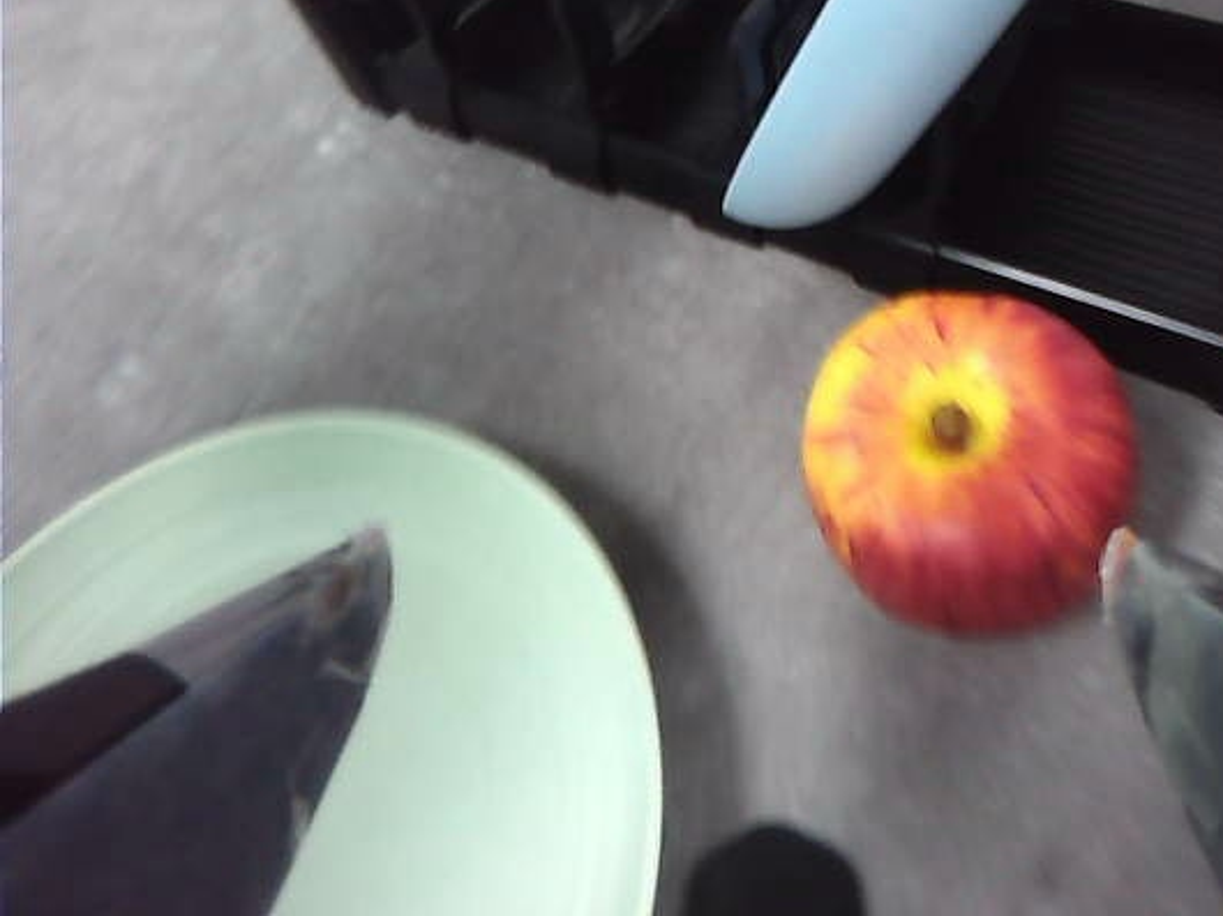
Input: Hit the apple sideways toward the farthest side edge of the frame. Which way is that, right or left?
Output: Left
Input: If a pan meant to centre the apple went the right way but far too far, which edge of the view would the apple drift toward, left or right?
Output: Left
